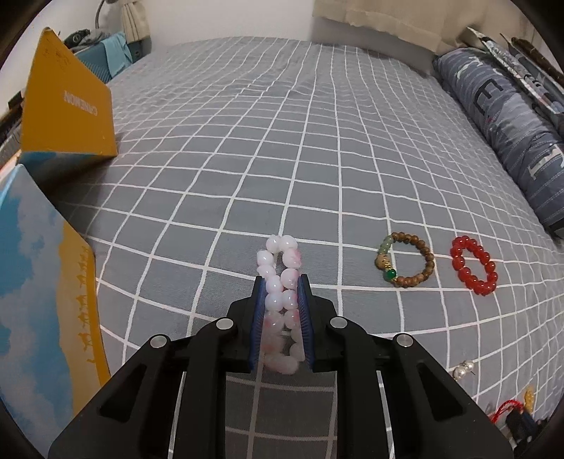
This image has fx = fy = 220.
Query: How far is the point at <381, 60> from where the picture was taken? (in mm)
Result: Its depth is about 599 mm.
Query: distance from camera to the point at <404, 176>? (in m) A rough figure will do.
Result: About 0.24 m.
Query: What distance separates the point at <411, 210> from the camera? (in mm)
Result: Around 202 mm.
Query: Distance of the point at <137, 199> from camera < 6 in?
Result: No.
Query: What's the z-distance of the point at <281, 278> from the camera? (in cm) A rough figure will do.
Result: 12 cm.
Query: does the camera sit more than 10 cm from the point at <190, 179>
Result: Yes.
